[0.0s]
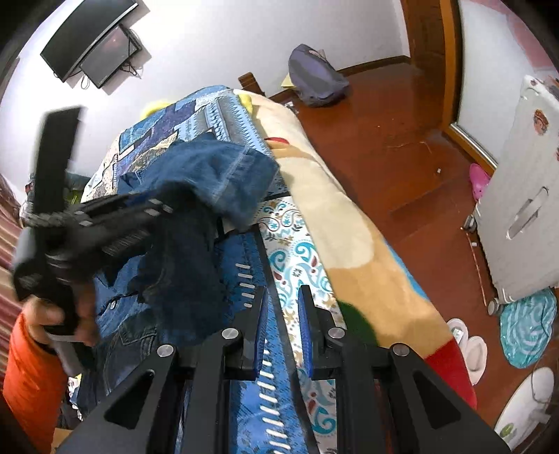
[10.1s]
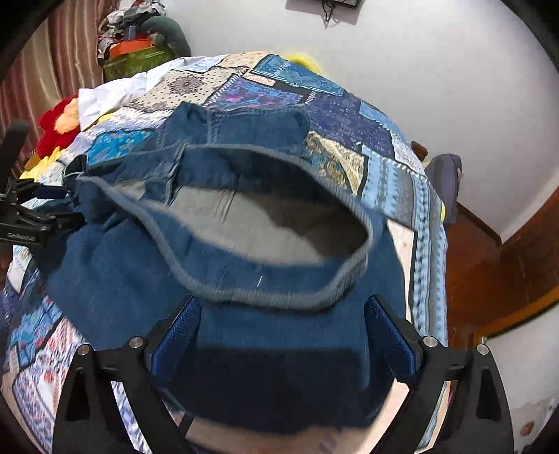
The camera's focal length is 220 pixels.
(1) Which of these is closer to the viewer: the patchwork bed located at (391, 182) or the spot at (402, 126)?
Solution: The patchwork bed located at (391, 182)
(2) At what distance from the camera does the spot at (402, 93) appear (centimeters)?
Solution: 91.0 cm
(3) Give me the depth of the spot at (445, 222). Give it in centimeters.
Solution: 104.5 cm
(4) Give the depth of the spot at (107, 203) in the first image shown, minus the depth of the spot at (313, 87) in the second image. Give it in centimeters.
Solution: -31.4 cm
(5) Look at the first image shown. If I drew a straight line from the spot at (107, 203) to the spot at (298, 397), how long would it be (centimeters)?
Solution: 23.3 cm
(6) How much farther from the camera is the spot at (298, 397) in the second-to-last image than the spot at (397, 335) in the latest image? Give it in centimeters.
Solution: 4.7 cm
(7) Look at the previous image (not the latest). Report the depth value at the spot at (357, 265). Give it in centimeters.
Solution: 19.9 cm
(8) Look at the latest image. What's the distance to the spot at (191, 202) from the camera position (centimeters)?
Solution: 18.7 cm
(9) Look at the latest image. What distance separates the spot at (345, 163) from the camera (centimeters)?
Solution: 28.3 cm
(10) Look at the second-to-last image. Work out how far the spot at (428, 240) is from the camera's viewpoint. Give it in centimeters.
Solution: 67.2 cm
